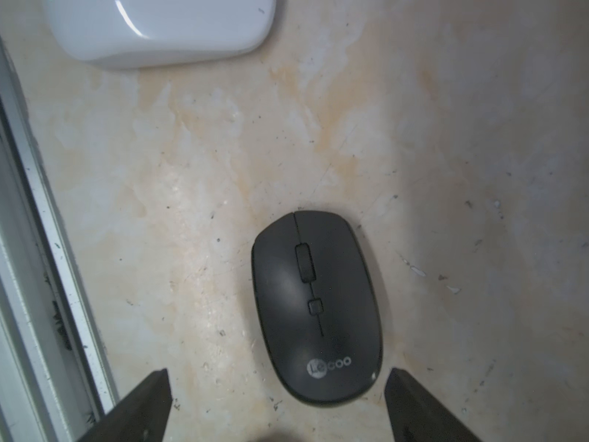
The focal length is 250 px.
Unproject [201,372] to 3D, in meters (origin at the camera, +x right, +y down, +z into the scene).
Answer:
(-0.055, 0.084, 0.141)

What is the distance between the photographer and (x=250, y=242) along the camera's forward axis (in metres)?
0.134

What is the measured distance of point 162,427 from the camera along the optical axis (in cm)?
8.1

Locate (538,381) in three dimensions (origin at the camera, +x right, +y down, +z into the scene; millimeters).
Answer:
(134, 83, 141)

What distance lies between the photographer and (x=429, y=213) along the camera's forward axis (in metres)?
0.133

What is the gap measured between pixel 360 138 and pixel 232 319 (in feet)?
0.378

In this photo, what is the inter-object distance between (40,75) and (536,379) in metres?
0.311

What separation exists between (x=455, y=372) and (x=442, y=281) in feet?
0.164

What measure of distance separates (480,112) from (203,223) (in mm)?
151

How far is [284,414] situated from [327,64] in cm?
18.1

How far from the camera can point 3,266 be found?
134mm

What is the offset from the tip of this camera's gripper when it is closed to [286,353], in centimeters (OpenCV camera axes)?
(0.1, 0.3, 1.9)

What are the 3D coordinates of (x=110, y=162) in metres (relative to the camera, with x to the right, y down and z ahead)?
(-0.101, -0.030, 0.131)

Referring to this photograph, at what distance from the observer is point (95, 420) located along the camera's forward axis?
149 millimetres

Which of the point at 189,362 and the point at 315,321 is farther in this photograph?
the point at 189,362

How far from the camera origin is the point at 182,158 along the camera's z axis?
0.429ft

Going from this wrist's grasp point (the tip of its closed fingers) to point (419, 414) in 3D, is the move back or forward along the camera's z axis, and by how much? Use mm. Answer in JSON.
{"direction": "back", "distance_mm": 21}

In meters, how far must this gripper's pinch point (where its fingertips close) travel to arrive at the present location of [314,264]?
0.044

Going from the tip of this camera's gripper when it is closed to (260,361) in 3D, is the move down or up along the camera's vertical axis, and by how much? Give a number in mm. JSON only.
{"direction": "down", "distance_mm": 22}

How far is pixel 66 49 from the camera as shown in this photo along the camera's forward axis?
10.9 centimetres

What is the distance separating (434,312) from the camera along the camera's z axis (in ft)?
0.453

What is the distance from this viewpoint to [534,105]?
0.425ft

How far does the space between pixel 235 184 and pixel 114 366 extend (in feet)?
0.417

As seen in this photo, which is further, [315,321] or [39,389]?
[39,389]
